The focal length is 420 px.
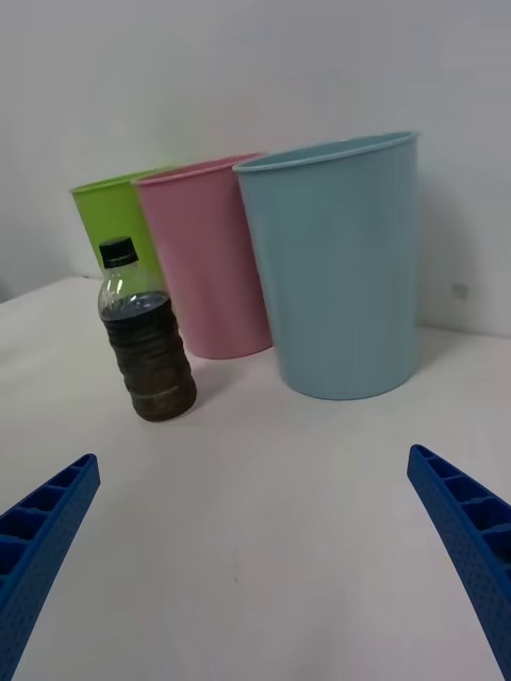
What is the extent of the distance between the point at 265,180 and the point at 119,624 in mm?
321

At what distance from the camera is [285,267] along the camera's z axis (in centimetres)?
36.2

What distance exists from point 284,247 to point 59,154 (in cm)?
71.3

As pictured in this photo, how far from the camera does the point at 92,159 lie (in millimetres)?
778

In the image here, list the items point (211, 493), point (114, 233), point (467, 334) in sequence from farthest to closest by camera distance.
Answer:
1. point (114, 233)
2. point (467, 334)
3. point (211, 493)

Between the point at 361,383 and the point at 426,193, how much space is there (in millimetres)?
215

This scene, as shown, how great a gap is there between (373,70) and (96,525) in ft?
1.597

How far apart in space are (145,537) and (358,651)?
0.162 metres

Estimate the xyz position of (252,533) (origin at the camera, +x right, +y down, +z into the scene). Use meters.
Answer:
(0.001, 0.133, 0.291)

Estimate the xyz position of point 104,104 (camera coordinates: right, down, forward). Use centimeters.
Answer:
(-24.2, -39.6, 68.5)

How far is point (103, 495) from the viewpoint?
0.352 meters

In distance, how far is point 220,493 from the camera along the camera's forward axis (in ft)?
1.083

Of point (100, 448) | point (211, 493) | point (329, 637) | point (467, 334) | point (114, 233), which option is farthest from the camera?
point (114, 233)

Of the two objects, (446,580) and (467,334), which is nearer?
(446,580)

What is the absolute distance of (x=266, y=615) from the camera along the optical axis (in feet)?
0.785

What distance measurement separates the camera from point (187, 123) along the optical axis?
592mm

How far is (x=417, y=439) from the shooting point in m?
0.341

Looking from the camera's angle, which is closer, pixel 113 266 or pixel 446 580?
pixel 446 580

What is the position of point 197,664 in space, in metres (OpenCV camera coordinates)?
(-0.029, 0.174, 0.223)

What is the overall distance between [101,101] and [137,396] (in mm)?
543

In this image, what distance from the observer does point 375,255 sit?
0.341 metres

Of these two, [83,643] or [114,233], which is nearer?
[83,643]

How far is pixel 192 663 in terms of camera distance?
0.224 metres
